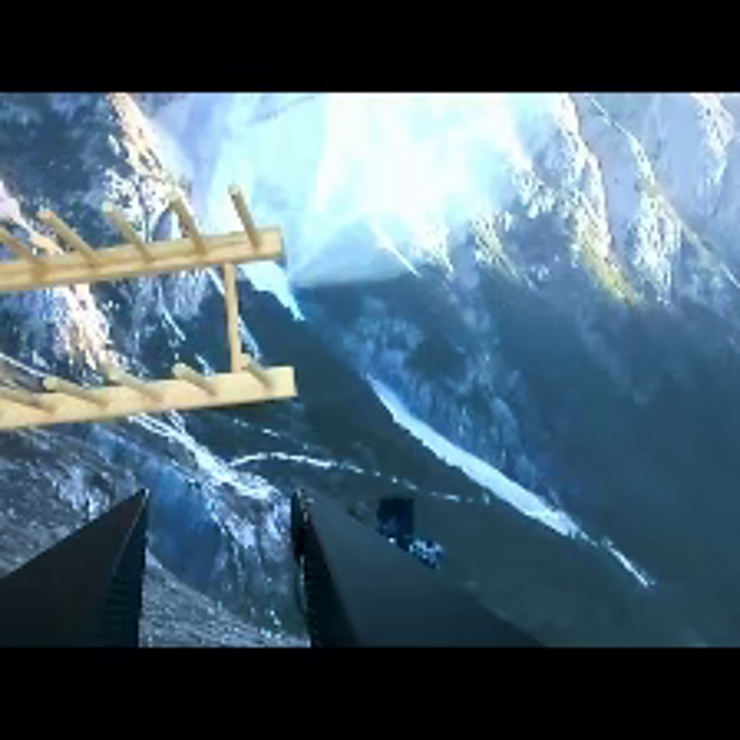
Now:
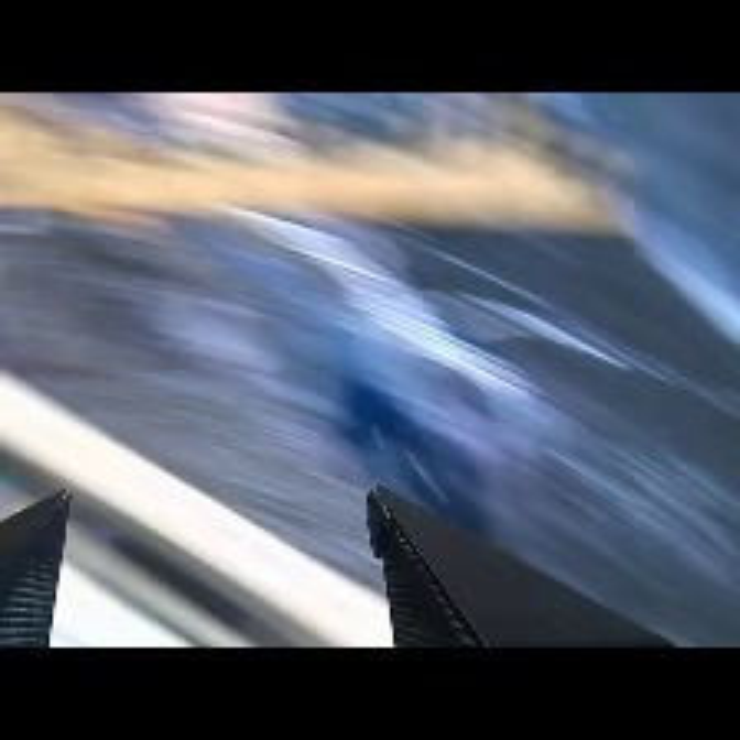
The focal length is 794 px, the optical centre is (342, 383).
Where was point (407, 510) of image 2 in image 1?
on the gripper
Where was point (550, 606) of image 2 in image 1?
on the gripper
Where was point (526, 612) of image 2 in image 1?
on the gripper
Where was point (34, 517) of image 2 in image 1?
on the gripper
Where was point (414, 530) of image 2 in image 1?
on the gripper
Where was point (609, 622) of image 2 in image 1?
on the gripper
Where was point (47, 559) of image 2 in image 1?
on the gripper
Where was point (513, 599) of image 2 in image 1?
on the gripper
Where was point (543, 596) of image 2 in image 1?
on the gripper
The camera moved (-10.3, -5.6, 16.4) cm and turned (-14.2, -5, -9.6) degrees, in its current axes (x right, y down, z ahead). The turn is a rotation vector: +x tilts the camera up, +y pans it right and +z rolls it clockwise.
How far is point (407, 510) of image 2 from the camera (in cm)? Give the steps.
Match in image 1: it moves with the camera, so can't triangulate
Estimated depth: about 15.1 cm
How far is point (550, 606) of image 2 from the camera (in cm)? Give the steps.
Match in image 1: it moves with the camera, so can't triangulate
Estimated depth: about 11.1 cm
